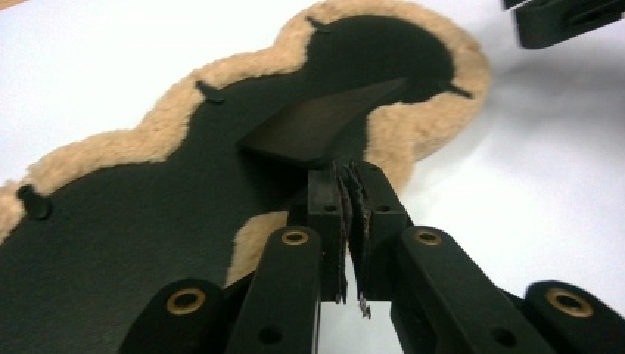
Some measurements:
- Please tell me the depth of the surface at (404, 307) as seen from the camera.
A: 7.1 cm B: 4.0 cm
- A
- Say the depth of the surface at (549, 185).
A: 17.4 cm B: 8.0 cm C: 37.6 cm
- A
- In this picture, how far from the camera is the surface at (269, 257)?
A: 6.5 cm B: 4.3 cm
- A
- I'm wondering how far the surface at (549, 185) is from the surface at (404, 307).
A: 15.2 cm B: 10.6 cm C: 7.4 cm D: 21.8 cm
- A
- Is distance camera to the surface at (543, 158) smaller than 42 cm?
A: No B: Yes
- B
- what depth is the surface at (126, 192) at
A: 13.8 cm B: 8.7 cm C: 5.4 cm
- A
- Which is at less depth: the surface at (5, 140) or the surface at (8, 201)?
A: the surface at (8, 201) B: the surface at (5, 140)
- A
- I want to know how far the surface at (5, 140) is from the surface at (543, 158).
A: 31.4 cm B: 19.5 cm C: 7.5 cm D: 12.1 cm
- A
